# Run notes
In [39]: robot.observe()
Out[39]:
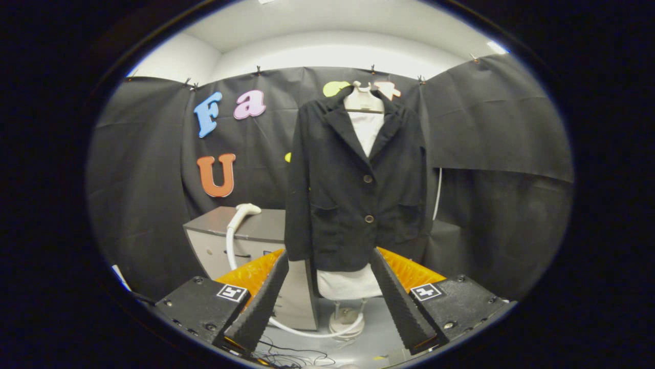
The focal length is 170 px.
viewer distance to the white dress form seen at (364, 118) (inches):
17.9
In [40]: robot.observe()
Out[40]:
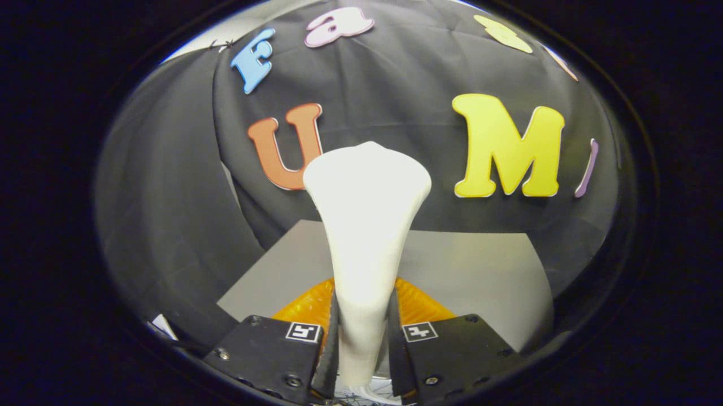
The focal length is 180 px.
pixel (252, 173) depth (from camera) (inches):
20.7
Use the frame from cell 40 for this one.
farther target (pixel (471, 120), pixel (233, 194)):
pixel (233, 194)
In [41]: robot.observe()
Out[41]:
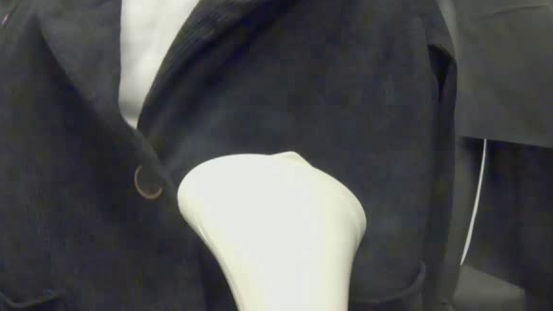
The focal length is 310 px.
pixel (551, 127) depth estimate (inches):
15.5
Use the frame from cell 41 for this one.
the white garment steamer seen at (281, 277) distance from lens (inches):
4.3
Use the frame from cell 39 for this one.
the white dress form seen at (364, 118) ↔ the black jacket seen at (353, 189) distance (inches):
9.9
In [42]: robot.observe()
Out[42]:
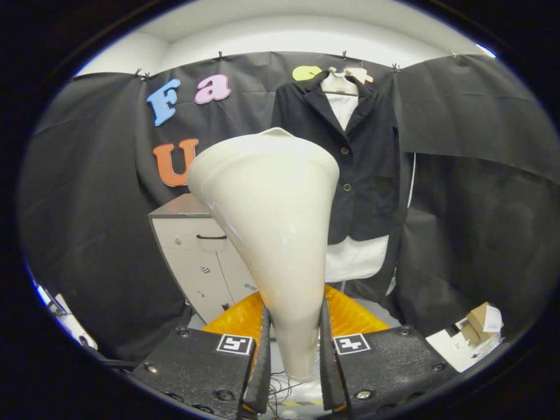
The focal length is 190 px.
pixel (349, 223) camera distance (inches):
21.2
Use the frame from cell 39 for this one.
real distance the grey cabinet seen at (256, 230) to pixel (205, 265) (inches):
15.0
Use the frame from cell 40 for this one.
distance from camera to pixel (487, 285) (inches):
6.7
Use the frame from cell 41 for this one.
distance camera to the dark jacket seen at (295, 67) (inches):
7.4
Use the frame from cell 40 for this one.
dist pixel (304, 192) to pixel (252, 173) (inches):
8.4
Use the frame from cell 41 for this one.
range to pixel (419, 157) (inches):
7.3
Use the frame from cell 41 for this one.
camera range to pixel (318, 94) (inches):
7.4
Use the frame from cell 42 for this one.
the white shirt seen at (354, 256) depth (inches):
22.6
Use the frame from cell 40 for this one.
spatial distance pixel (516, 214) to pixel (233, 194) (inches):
38.5
